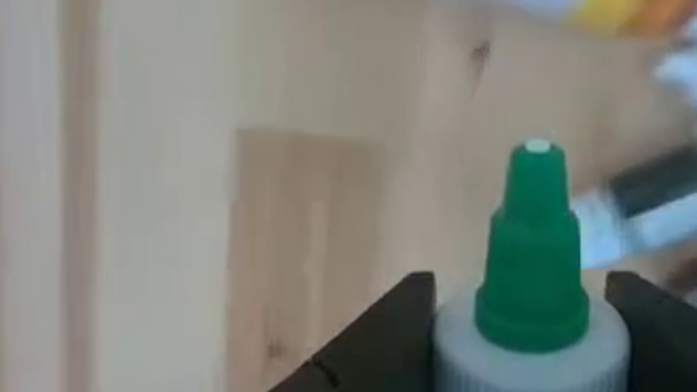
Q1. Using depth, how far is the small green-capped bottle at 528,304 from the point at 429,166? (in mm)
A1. 85 mm

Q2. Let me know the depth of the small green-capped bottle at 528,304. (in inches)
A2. 3.2 in

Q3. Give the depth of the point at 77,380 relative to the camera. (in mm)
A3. 201 mm

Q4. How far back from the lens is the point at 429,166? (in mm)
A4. 165 mm

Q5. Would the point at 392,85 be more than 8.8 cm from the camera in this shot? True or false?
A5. true

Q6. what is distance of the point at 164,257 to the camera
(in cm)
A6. 18.5 cm

